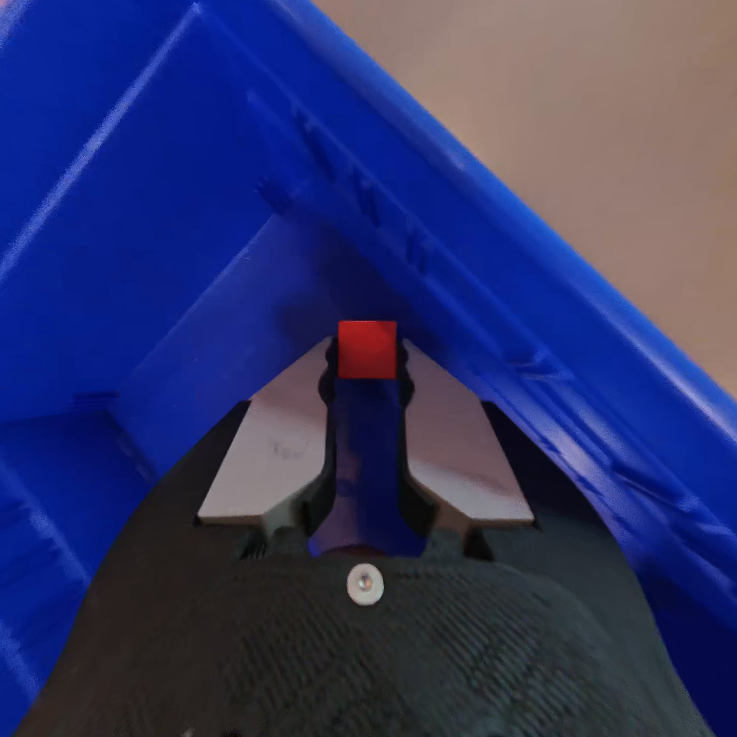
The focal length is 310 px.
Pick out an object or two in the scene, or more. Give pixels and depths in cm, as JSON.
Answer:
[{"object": "blue plastic bin", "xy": [239, 167], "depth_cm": 13.3}, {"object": "small red cube", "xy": [367, 350], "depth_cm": 13.2}]

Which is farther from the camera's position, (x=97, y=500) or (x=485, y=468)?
(x=97, y=500)

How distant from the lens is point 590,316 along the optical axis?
5.4 cm

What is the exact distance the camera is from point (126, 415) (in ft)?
0.612

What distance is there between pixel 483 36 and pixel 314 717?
236 mm

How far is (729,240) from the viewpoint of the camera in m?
0.132

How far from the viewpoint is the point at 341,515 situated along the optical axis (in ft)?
0.544

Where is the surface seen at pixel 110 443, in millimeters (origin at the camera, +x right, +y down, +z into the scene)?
(-151, 44, 181)

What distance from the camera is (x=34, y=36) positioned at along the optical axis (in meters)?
0.075

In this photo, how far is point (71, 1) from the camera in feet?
0.244

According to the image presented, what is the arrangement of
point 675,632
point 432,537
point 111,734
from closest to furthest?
point 111,734 < point 432,537 < point 675,632

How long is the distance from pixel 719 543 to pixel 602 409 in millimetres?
44

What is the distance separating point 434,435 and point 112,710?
0.071 m

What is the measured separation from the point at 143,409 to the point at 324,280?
0.438 feet

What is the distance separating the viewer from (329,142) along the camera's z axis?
8.7 cm

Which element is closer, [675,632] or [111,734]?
[111,734]

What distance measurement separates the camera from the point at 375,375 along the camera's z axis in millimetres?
132

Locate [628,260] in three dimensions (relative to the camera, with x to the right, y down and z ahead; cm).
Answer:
(11.8, -4.9, 14.0)
